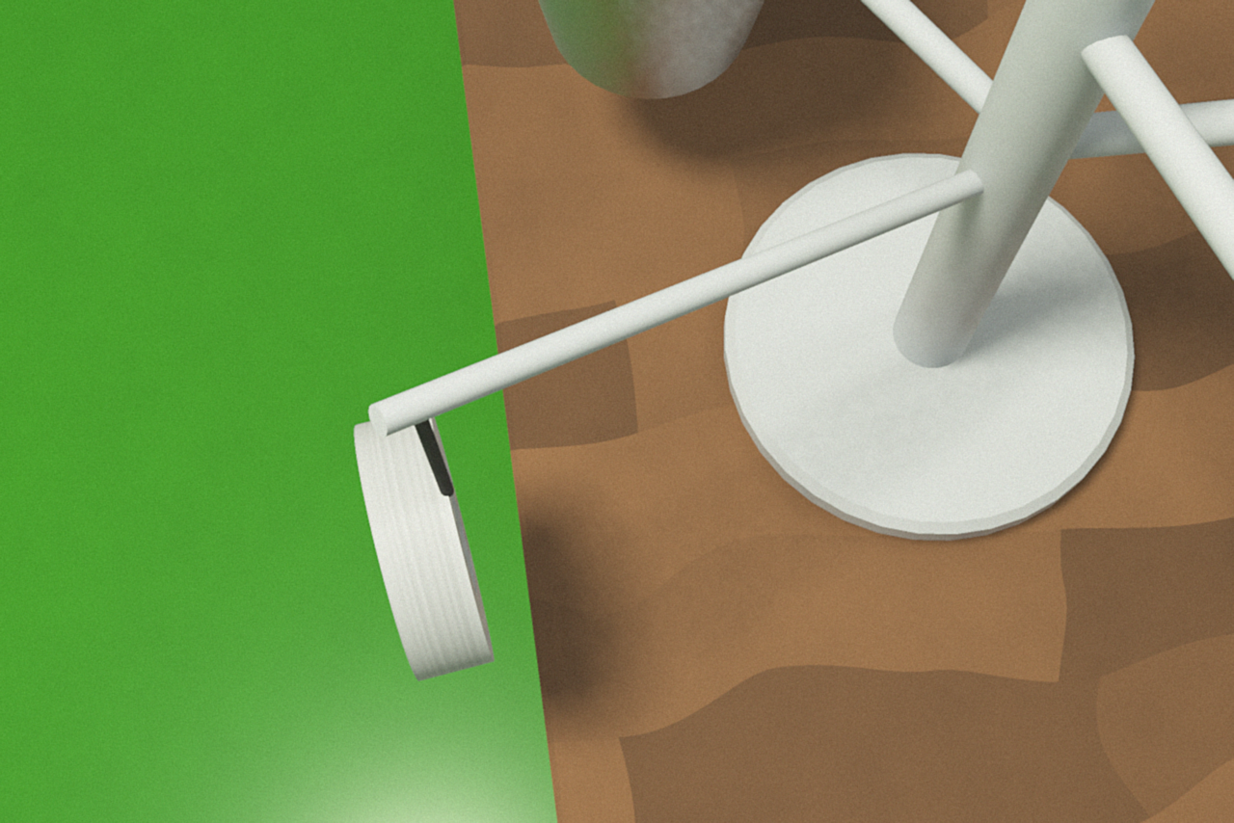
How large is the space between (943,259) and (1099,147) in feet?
0.22

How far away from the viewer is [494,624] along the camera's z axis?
4.154 feet

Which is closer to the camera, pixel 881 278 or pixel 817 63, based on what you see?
pixel 881 278

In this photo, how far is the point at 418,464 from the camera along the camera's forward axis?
0.39 metres

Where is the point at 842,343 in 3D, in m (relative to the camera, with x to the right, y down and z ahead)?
(0.071, -0.022, 0.527)

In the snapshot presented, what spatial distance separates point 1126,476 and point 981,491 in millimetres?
52

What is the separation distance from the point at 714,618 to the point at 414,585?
5.94 inches

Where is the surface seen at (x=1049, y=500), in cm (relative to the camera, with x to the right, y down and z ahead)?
(13.3, 2.7, 51.2)

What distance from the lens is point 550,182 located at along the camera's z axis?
0.56 metres

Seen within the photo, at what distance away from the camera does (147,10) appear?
1439 mm

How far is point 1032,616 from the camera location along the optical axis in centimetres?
51.3

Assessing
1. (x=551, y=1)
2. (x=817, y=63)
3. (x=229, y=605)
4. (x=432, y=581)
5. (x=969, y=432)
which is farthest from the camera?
(x=229, y=605)

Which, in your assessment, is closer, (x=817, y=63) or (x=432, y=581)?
(x=432, y=581)

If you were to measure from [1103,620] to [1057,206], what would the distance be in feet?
0.44

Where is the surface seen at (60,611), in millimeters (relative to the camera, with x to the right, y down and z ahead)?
(-425, 153, 1271)

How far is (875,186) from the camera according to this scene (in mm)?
544

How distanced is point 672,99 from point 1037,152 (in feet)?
0.68

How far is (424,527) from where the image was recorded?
0.39 metres

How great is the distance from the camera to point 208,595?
127.5 cm

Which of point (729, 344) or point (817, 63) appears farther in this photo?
point (817, 63)

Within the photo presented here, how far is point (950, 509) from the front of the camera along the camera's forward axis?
50.9 centimetres

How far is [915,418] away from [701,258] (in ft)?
0.29

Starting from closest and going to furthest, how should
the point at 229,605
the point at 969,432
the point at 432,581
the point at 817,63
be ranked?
the point at 432,581, the point at 969,432, the point at 817,63, the point at 229,605
